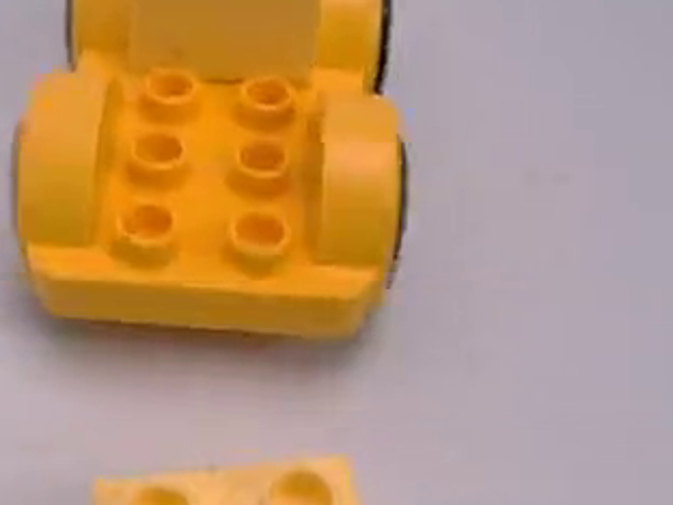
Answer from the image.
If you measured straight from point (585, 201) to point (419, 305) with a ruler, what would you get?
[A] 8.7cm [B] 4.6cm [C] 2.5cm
B
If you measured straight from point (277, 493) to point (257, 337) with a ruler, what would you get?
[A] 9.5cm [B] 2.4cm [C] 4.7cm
C
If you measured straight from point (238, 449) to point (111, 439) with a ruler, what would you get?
1.9cm
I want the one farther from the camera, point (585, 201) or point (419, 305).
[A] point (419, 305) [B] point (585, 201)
B
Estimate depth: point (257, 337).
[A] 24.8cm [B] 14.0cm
B
